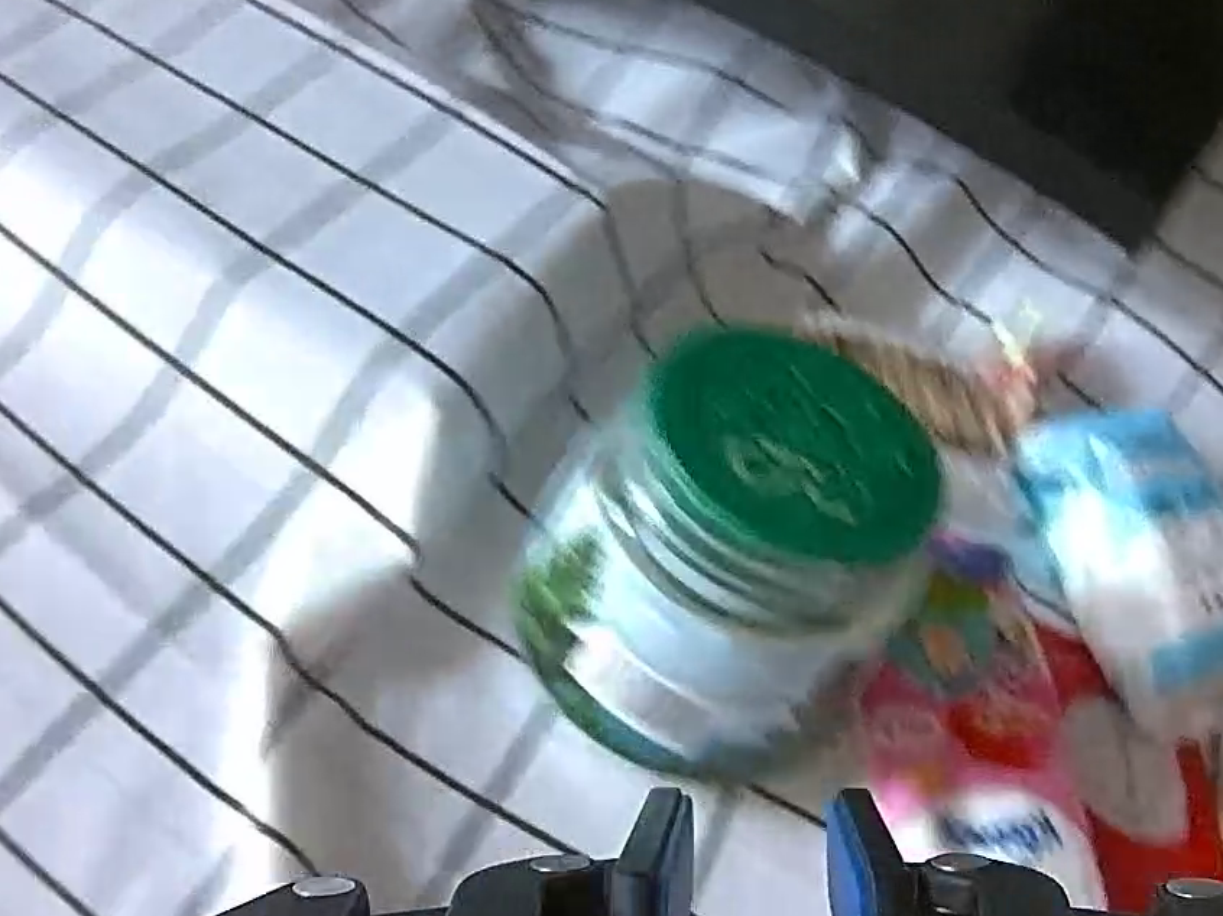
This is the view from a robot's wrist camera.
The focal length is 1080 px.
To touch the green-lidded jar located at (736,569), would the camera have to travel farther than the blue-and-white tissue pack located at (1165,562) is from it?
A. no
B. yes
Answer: A. no
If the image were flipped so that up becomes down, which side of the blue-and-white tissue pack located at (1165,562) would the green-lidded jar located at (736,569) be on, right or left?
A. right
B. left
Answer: B. left
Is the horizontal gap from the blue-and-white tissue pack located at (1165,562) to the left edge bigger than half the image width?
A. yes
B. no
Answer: A. yes
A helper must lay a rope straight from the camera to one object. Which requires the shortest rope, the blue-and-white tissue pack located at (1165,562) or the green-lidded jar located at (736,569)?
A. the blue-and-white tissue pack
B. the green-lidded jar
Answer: B. the green-lidded jar
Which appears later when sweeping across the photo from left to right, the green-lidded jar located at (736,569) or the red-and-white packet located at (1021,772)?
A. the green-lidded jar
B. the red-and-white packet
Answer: B. the red-and-white packet
